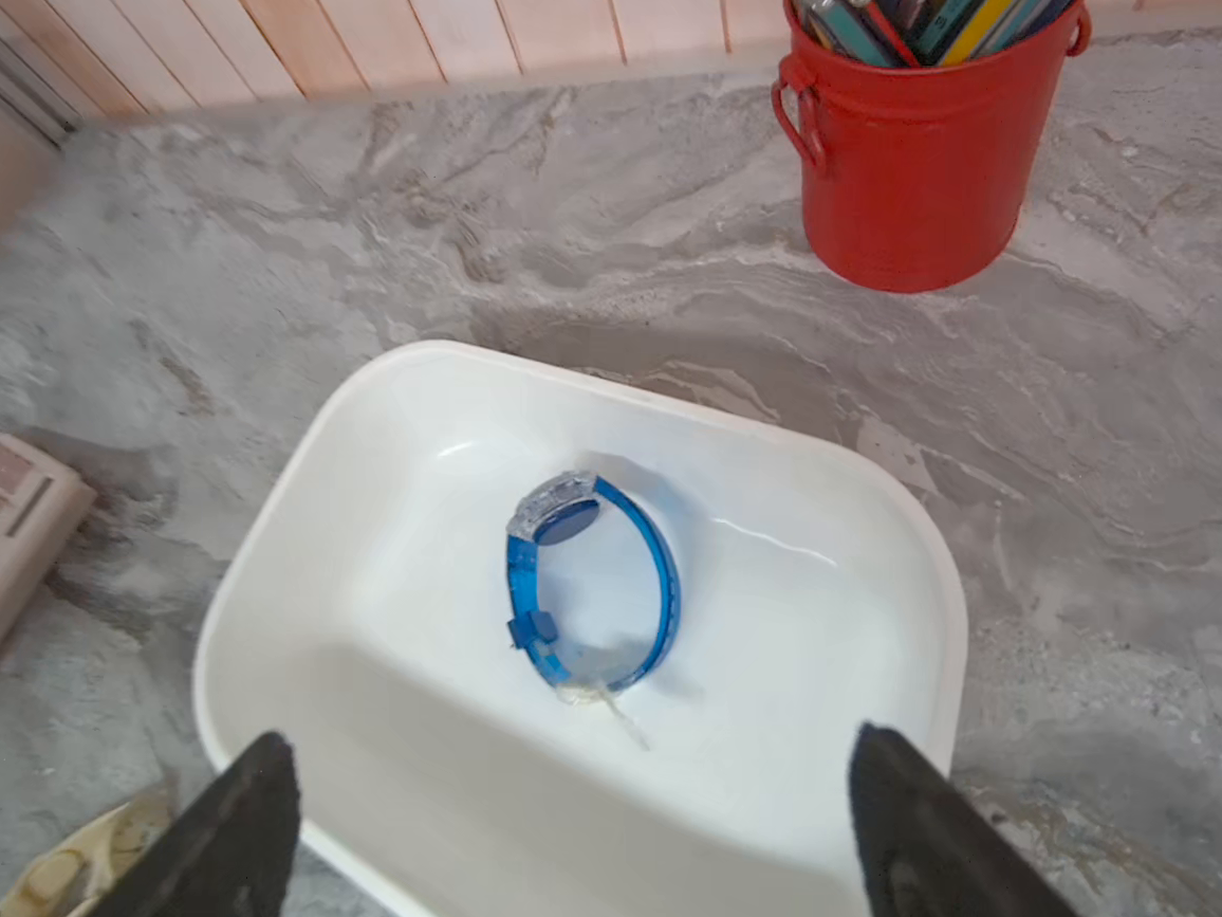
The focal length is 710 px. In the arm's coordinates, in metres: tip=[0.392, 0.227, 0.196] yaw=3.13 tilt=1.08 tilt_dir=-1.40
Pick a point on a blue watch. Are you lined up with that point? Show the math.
Blue watch: at (563, 503)
Spot straight below the gripper: (760, 840)
Gap right in the image ≈ -0.058 m
Gap up in the image ≈ 0.103 m
Image right, in the arm's axes = (cos(yaw), sin(yaw)) = (cos(3.13), sin(3.13)) = (-1.000, 0.012)
Image up, in the arm's axes = (-sin(yaw), cos(yaw)) = (-0.012, -1.000)
Move = gap right * image right + gap up * image up = -0.058 * (-1.000, 0.012) + 0.103 * (-0.012, -1.000) = (0.057, -0.104) m
Goal = tip + move = (0.392, 0.227) + (0.057, -0.104) = (0.449, 0.123) m
Distance to move = sqrt(0.057^2 + (-0.104)^2) = 0.119 m
Lined up (within 0.02 m)? 0.119 >= 0.02, so no
